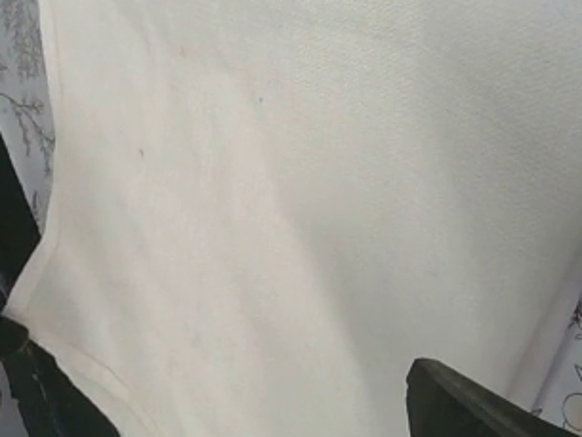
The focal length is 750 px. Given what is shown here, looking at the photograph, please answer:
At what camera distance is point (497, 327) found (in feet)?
0.608

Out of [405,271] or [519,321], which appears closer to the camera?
[519,321]

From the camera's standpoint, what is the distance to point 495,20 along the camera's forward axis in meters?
0.169

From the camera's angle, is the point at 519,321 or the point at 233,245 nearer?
the point at 519,321

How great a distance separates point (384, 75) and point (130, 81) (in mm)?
135

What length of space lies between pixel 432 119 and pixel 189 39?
4.27 inches

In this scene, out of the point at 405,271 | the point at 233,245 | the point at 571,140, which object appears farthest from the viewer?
the point at 233,245

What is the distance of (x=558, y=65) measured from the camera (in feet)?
0.525

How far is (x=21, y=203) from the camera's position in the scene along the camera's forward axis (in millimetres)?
414

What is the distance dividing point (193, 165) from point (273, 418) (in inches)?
3.81

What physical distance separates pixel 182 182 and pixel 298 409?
0.095m

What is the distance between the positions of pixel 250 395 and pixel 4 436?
0.316 m

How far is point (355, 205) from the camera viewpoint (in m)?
0.219

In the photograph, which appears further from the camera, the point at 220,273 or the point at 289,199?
the point at 220,273

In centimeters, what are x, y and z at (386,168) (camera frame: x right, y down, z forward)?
(2.5, -1.3, 20.7)

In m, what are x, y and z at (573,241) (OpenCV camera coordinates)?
(0.060, 0.005, 0.168)

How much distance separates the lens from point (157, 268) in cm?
30.8

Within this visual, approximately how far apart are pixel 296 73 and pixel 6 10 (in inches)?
9.06

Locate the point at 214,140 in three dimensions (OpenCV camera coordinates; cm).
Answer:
(-2.7, -2.7, 26.5)

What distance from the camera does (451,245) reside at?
0.193 metres

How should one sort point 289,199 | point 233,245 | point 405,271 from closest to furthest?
point 405,271
point 289,199
point 233,245

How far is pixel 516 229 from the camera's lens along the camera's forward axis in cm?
17.6

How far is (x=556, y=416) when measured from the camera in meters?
0.190
